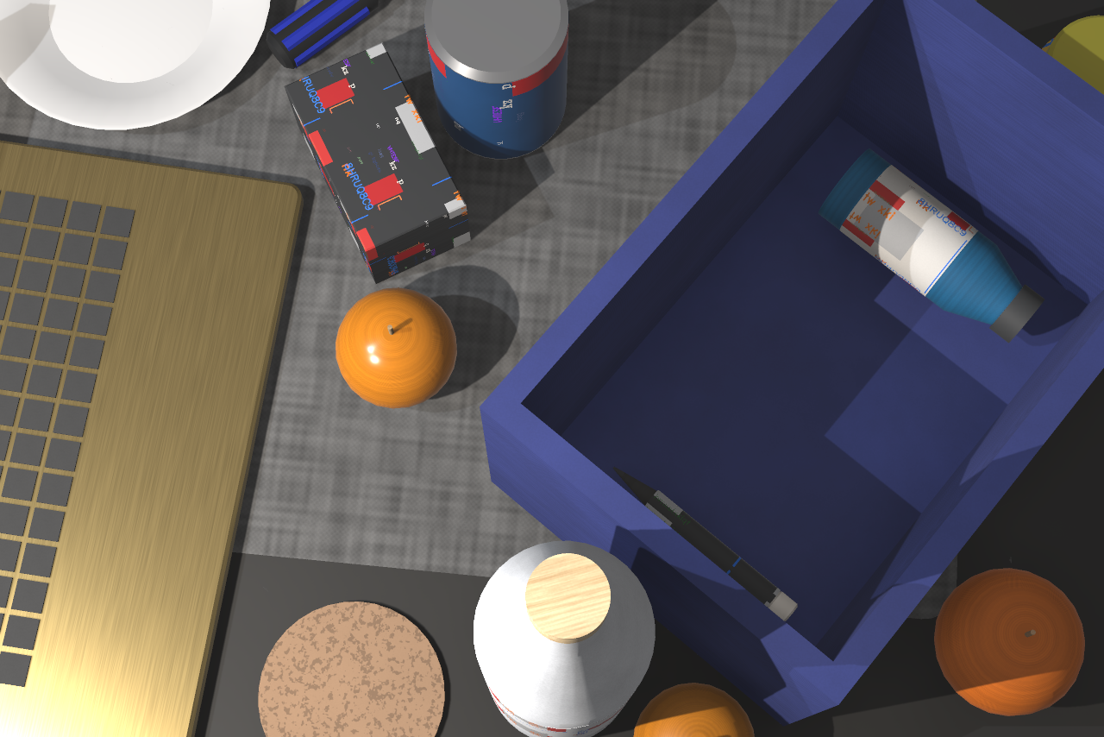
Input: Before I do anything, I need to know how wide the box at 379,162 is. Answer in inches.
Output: ~2.4 inches
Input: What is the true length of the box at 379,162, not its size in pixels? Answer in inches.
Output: ~4.6 inches
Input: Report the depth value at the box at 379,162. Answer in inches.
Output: ~35.1 inches
